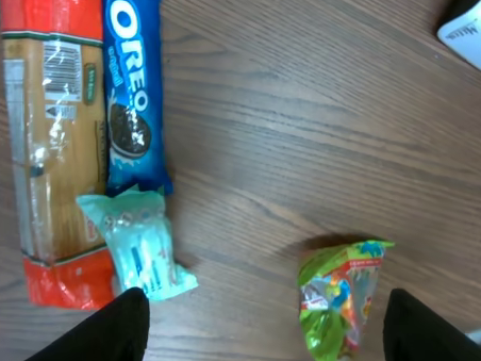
### Where would you grab the teal packet located at (x=127, y=215), its left or right side, to pull it in toward the middle of the image?
right

### If the gripper needs to retreat from the blue Oreo pack, does it go right or left from the camera's viewpoint?
right

### Would you agree or disagree with calling it a mistake to say the blue Oreo pack is right of the gripper from the camera's view?
agree

### If the picture loses rows of pixels from its top, does the blue Oreo pack outlast the teal packet located at (x=127, y=215)?
no

